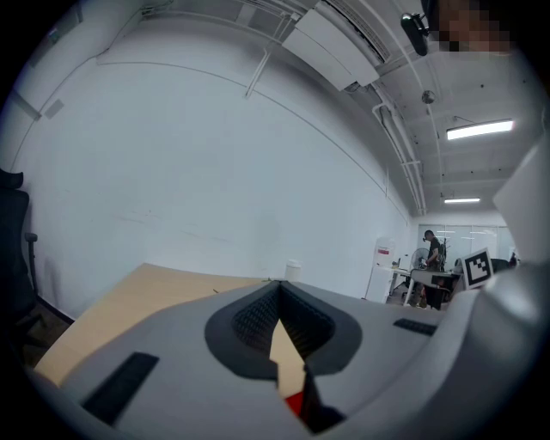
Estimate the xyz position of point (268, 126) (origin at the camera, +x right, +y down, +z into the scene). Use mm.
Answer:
(-66, -696, 855)

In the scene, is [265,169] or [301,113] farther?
[301,113]

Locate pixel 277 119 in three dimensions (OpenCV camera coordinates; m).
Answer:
(-0.001, -0.804, 0.891)

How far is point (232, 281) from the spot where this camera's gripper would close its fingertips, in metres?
0.695

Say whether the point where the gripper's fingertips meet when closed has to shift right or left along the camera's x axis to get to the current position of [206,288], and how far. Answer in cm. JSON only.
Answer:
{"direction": "left", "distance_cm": 33.7}

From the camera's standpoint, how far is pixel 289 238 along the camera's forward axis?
37.28 inches

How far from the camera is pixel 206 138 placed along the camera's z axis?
25.91 inches

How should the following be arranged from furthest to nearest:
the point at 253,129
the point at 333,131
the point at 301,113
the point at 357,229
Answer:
the point at 357,229 > the point at 333,131 > the point at 301,113 > the point at 253,129

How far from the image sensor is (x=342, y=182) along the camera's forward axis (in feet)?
4.201

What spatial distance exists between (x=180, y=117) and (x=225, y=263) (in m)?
0.953

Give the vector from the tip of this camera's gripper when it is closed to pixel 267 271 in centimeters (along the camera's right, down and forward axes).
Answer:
(-7.4, 30.6, 75.2)

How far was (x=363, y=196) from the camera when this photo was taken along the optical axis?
153.2 centimetres

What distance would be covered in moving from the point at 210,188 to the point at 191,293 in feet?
1.784

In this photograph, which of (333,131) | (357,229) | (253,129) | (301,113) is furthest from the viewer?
(357,229)

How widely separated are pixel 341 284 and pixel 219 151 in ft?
5.583

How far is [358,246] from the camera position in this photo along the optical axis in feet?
4.829

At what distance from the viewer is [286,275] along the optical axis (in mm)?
681

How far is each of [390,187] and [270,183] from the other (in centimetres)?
273.0

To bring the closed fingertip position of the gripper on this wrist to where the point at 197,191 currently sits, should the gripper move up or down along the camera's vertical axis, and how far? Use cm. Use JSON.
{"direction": "up", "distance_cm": 21.0}

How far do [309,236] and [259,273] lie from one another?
49.4cm

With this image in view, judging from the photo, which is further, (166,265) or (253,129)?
(253,129)

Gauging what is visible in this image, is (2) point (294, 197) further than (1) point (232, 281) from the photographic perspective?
Yes

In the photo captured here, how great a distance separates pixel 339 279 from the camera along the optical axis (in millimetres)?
1285

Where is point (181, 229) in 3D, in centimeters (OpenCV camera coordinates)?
(-51.8, 5.8, 61.2)

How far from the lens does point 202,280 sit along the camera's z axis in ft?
1.898

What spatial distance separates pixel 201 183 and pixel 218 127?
388mm

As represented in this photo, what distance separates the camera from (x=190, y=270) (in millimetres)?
628
